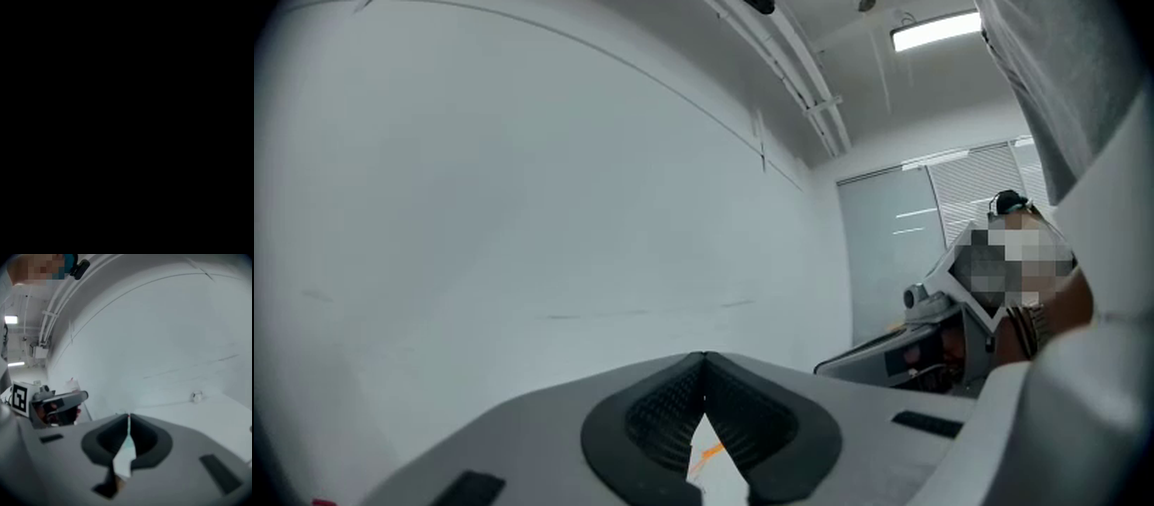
Input: Does pixel [65, 401] lie beyond 0.069 meters of the camera? Answer yes or no.
Output: Yes
Input: Which is nearer to the camera, would you say: pixel [187, 390] or pixel [84, 330]?
Output: pixel [187, 390]
Input: Compute the depth of pixel [85, 319] in camera coordinates. Answer in metres.
Output: 0.952 meters from the camera.
